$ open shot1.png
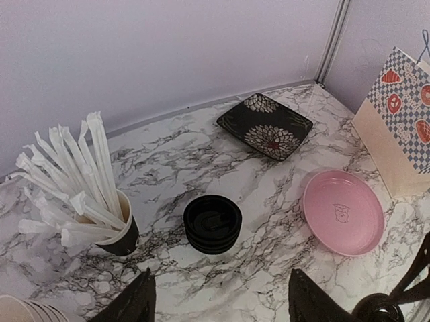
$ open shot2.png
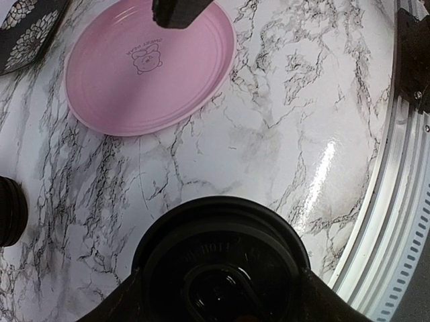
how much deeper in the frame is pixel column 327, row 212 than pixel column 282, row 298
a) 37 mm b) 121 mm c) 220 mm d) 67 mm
b
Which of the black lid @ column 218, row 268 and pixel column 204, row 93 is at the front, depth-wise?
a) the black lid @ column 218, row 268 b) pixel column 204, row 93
a
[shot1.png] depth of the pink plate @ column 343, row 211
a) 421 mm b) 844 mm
a
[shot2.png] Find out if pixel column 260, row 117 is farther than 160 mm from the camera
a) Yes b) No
a
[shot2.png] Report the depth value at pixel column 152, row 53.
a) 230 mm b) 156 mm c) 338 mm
a
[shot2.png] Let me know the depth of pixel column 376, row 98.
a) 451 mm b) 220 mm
b
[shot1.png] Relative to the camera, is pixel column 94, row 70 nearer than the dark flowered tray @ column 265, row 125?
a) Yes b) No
a
